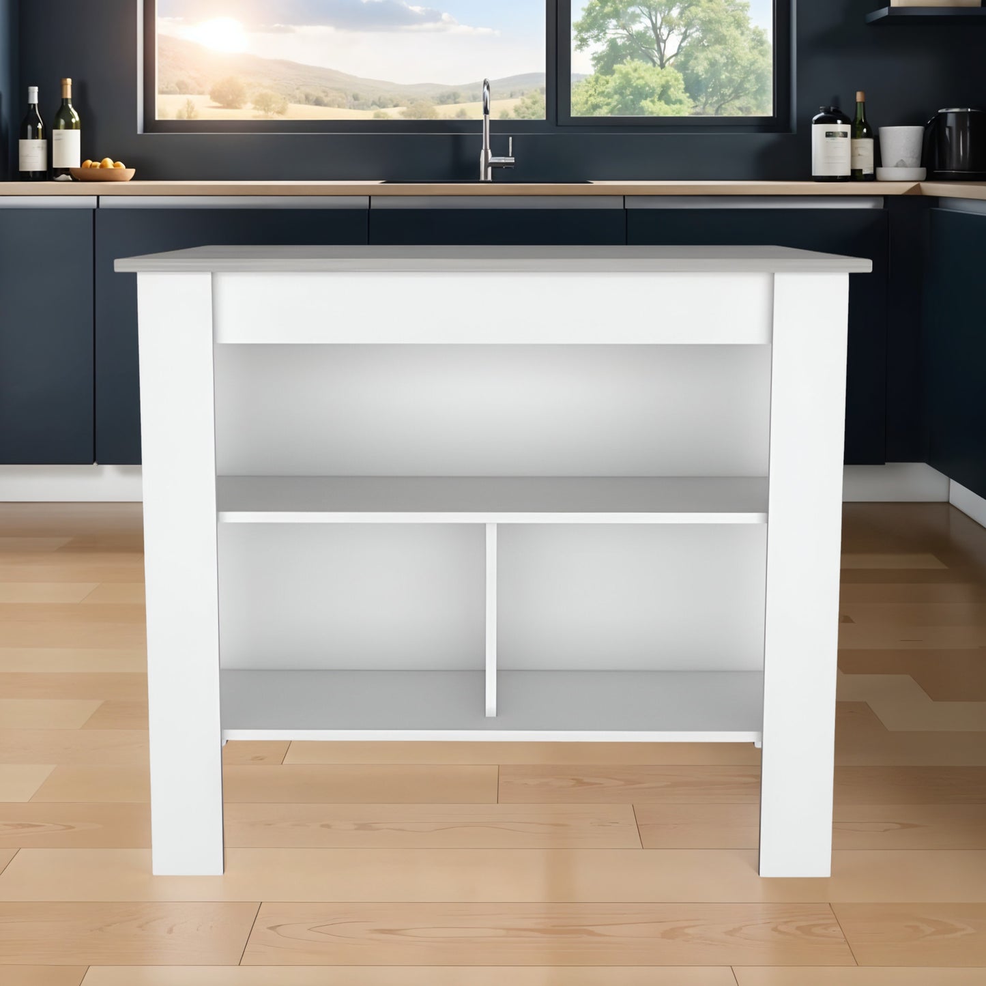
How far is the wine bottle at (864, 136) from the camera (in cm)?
403.9
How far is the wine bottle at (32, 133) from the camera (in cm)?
401.2
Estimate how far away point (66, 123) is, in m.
4.027
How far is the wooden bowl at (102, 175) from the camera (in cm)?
386.0
